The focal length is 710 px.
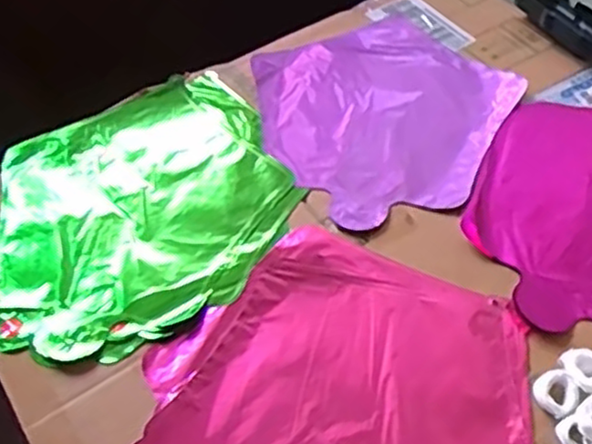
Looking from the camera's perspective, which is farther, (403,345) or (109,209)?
(109,209)

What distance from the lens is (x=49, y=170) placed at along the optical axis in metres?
0.608

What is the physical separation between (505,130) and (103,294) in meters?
0.358

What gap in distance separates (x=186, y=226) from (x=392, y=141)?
0.192m

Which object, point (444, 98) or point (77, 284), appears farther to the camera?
point (444, 98)

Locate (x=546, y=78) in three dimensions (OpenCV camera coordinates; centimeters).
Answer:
(23.4, -13.3, 65.3)

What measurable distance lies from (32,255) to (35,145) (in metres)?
0.121

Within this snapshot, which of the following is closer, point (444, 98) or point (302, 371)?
point (302, 371)

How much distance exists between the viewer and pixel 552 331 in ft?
1.582

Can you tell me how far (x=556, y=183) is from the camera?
0.567m

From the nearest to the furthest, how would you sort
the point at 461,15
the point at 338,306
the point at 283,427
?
the point at 283,427 → the point at 338,306 → the point at 461,15

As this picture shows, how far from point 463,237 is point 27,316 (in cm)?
32.7

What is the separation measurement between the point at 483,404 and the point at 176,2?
2.567 ft

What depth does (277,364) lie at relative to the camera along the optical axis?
18.81 inches

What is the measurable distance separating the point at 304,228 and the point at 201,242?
3.14 inches

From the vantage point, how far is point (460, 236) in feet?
1.744

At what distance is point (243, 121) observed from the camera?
615 mm

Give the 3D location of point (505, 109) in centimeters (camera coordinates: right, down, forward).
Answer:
(18.3, -9.8, 61.3)

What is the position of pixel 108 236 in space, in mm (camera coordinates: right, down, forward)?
(-146, 11, 555)

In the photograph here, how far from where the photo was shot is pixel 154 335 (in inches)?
19.60

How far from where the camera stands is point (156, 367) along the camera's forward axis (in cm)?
48.2

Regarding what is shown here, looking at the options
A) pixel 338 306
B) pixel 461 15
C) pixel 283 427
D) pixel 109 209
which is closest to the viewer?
pixel 283 427

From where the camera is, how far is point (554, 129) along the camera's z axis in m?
0.614
